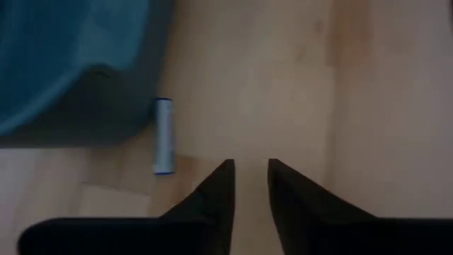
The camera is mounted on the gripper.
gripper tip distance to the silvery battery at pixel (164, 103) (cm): 6.2
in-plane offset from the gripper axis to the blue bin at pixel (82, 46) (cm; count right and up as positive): -10.5, 5.6
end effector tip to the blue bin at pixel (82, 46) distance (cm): 13.4
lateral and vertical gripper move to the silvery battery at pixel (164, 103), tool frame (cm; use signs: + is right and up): -4.7, 2.5
